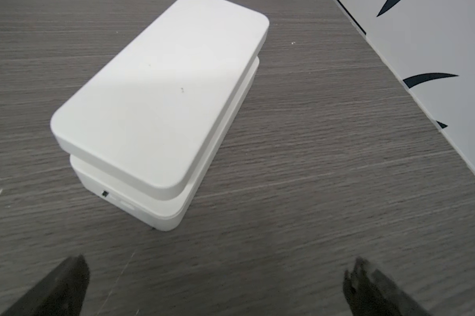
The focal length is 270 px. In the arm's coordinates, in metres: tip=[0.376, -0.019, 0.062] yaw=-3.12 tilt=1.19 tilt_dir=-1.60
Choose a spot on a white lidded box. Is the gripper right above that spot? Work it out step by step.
White lidded box: at (158, 92)
Where the gripper would land: (215, 299)
Gap right in the image ≈ -0.037 m
Gap up in the image ≈ 0.077 m
Image right, in the arm's axes = (cos(yaw), sin(yaw)) = (cos(-3.12), sin(-3.12)) = (-1.000, -0.022)
Image up, in the arm's axes = (-sin(yaw), cos(yaw)) = (0.022, -1.000)
Move = gap right × image right + gap up × image up = -0.037 × (-1.000, -0.022) + 0.077 × (0.022, -1.000) = (0.039, -0.076) m
New position = tip + move = (0.376, -0.019) + (0.039, -0.076) = (0.415, -0.095) m
Distance to move = √(0.039² + (-0.076)²) = 0.085 m
Lined up (within 0.02 m)? 0.085 ≥ 0.02, so no
